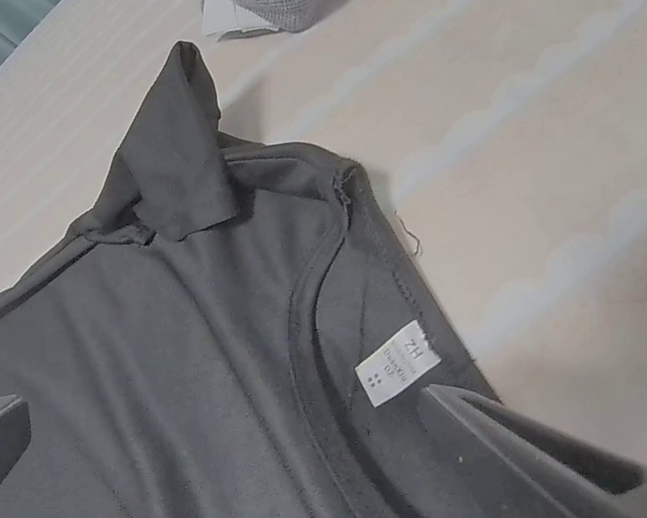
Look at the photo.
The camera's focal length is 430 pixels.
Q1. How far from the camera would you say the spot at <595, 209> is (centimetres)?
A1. 15.9 cm

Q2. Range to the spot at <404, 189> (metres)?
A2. 0.201 m

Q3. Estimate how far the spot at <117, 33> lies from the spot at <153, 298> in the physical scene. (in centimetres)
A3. 43.6 cm

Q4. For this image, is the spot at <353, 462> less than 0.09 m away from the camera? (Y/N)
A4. N

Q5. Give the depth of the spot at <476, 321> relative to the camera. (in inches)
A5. 6.6 in

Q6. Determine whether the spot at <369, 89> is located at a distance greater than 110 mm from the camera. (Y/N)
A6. Y

